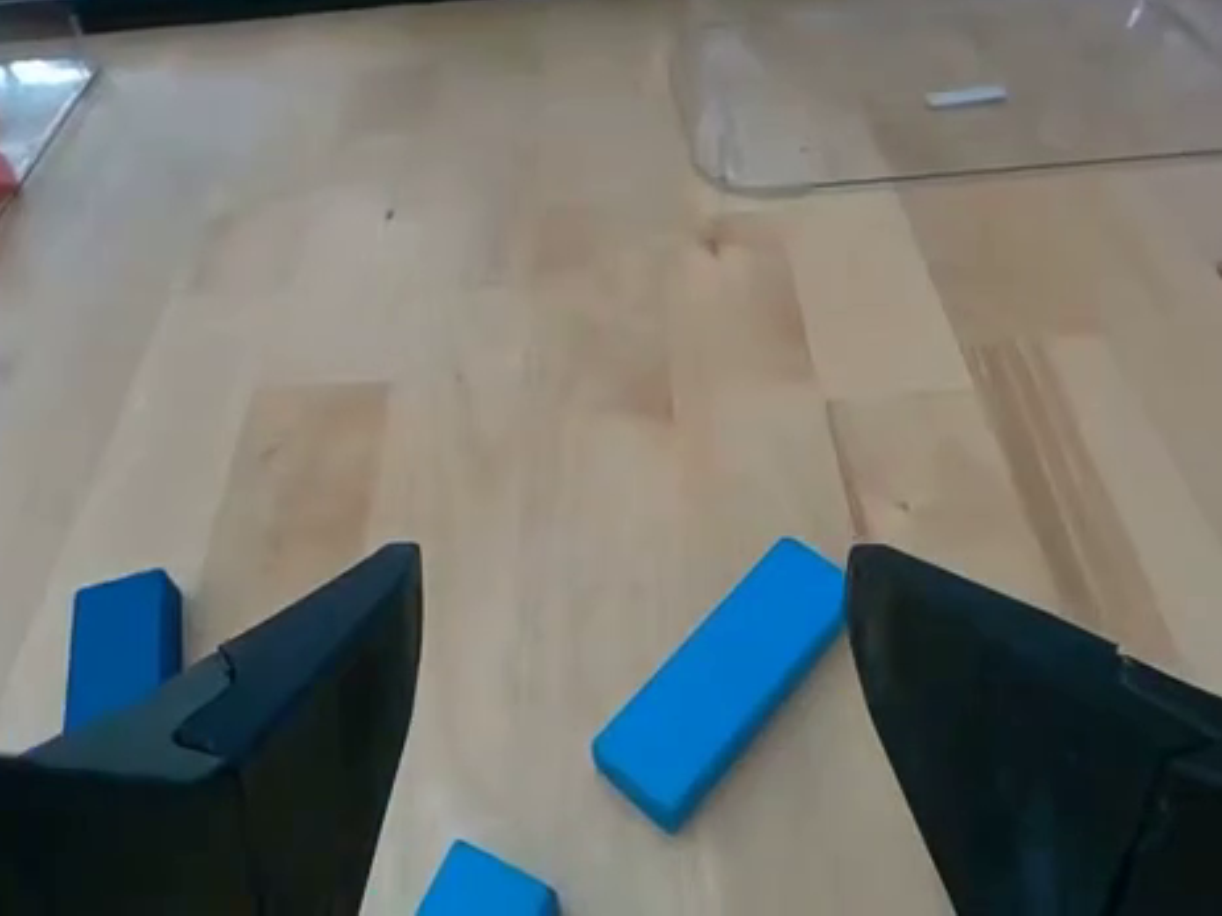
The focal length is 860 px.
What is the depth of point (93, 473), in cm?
27.7
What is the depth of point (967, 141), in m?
0.35
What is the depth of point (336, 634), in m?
0.08
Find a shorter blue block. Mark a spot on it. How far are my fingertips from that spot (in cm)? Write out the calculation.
Where the fingertips would meet: at (631, 598), depth ≈ 11.0 cm
Shorter blue block: at (122, 650), depth ≈ 21.9 cm
Forward = object depth − fingertip depth = 21.9 − 11.0 = 10.9 cm
Right of the fingertips ≈ -12.1 cm
Down from the fingertips ≈ 3.3 cm
Straight-line distance = √(forward² + right² + down²) = √(10.9² + (-12.1)² + 3.3²) = 16.6 cm
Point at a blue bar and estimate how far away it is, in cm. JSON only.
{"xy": [727, 682], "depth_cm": 20.0}
